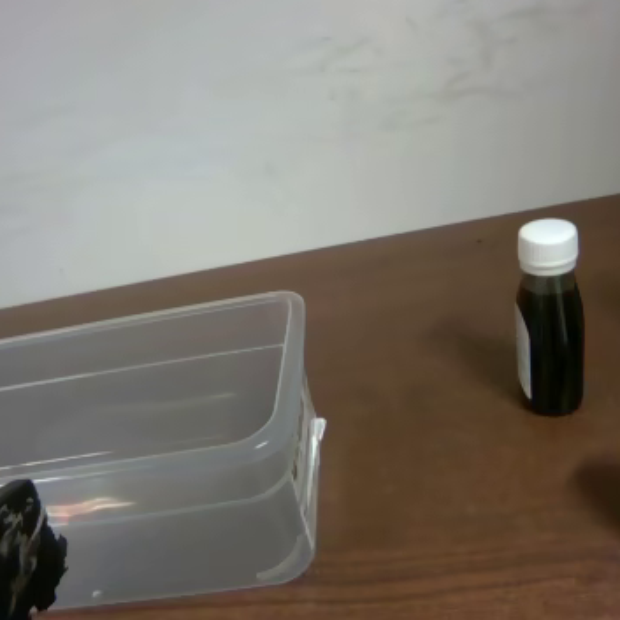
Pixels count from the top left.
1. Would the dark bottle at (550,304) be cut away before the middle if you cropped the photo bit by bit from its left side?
no
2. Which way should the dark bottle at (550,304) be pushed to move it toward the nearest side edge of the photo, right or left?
right
